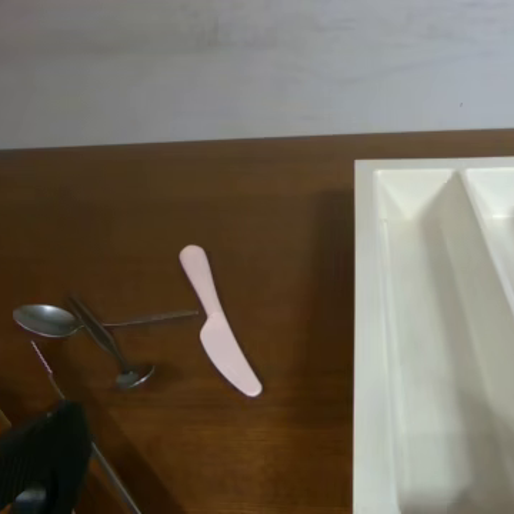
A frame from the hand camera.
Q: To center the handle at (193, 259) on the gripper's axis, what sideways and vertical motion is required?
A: Shift 10.3 cm to the left and 10.6 cm down.
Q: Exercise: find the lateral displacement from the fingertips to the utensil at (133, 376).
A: 11.7 cm to the left, approximately.
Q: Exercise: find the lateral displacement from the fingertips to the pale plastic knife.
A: 6.5 cm to the left, approximately.
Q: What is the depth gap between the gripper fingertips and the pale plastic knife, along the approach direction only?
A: It's 19.3 cm.
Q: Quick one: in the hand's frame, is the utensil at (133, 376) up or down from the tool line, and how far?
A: Go 13.0 cm down.
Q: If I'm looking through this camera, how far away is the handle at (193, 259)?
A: Roughly 40.3 cm.
